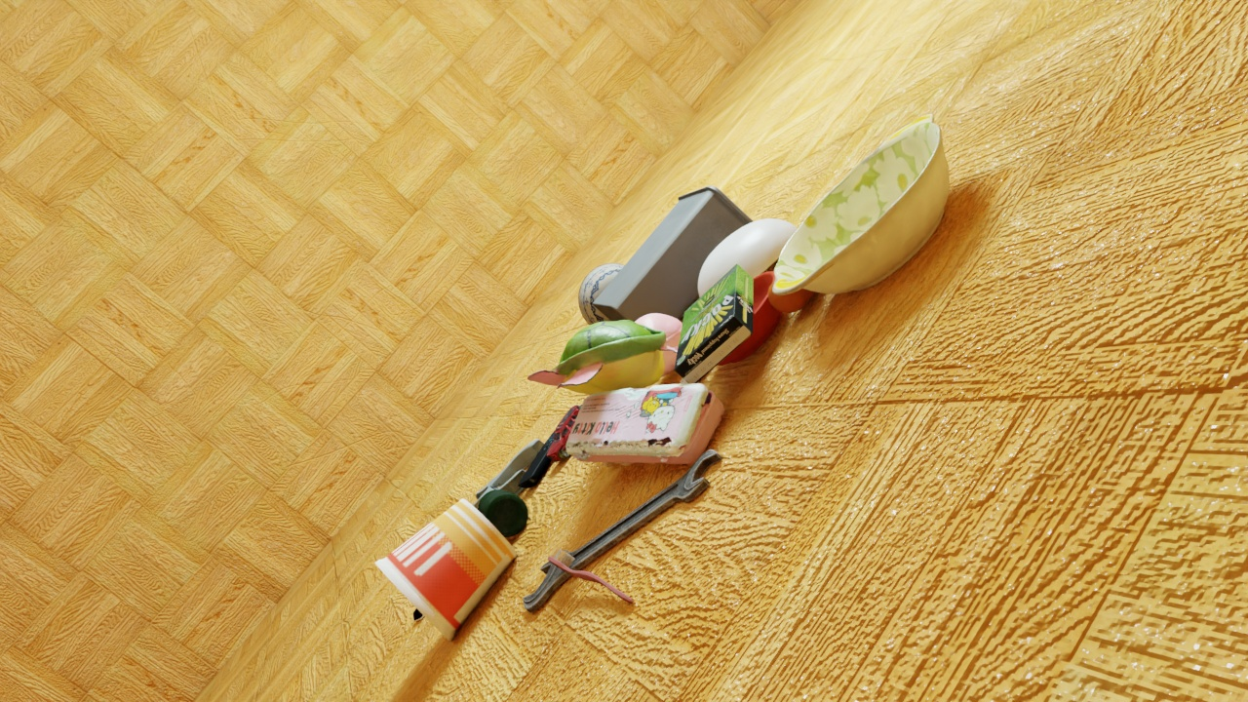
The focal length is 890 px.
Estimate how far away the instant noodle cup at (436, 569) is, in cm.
104.7
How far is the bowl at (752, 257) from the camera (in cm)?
112.4
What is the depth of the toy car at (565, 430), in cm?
122.3
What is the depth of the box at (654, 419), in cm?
89.2
